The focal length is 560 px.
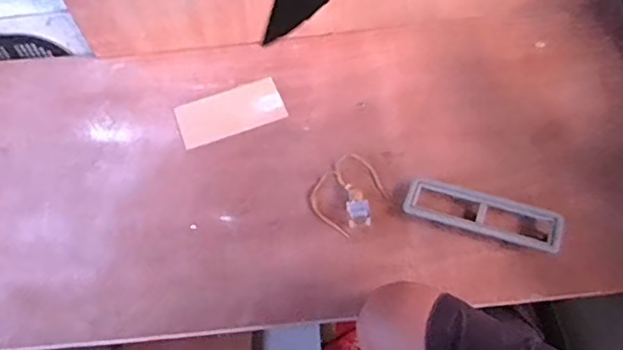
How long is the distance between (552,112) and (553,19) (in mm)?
181

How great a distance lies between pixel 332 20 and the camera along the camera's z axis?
101.6cm

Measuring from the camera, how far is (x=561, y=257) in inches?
28.91

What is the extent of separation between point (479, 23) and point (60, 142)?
739 millimetres

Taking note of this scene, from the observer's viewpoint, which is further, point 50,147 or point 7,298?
point 50,147

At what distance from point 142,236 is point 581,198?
0.634 metres

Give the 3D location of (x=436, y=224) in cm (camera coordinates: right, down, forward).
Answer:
(17.4, 6.9, 78.3)

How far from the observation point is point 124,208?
0.854 m

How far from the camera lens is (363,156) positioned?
0.870 m

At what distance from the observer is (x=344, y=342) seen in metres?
0.872

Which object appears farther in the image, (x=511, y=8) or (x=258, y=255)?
(x=511, y=8)

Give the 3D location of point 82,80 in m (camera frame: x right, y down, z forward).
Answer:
(-0.407, -0.167, 0.998)

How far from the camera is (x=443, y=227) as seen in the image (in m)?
0.778

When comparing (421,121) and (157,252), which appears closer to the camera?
(157,252)

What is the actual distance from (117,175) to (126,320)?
0.253m

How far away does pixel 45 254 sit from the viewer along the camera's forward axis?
0.806m

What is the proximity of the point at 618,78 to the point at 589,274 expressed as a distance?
1.201 feet

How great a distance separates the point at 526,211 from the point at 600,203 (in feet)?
0.374

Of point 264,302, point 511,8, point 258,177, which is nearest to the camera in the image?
point 264,302

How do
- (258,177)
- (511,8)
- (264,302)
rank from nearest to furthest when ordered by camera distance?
1. (264,302)
2. (258,177)
3. (511,8)

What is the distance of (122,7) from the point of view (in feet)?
3.109

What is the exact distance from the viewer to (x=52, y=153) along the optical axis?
0.916 metres

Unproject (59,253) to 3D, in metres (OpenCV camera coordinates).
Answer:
(-0.362, 0.113, 0.806)
